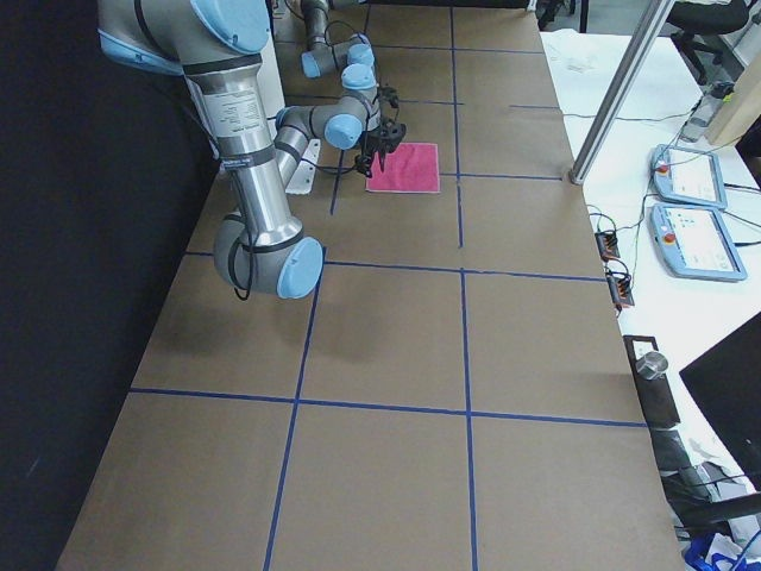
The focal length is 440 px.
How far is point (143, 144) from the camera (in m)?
1.16
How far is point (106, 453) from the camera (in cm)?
95.7
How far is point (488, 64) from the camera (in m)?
1.87
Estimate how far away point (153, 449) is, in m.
0.96
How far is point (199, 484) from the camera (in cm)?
92.2
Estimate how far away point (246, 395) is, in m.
1.03
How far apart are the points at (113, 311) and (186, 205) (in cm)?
49.4
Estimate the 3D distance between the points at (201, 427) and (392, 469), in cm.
43.7
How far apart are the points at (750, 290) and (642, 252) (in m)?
0.31
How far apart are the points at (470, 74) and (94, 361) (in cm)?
167.5
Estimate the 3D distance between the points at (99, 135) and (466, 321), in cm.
96.3
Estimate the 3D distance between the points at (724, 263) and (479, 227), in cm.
77.2
